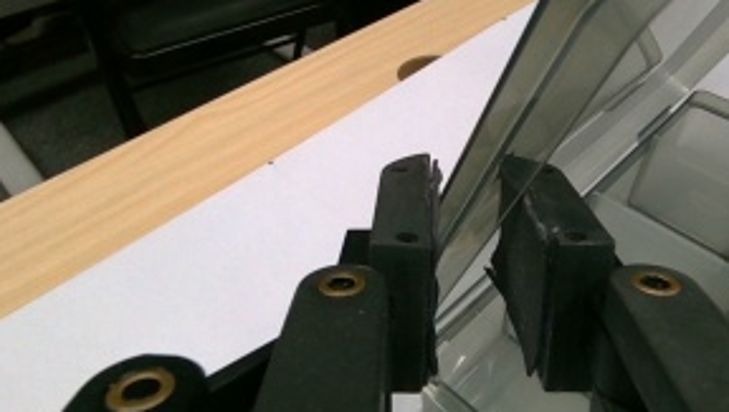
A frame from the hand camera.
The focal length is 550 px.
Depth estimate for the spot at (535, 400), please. Close to 188mm.
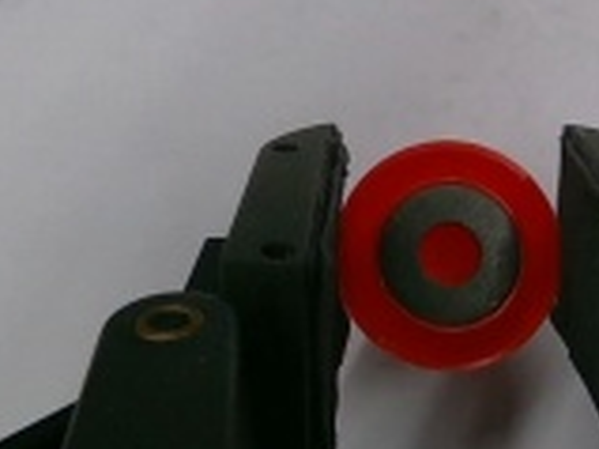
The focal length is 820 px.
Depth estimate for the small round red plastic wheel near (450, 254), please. Close to 93mm.
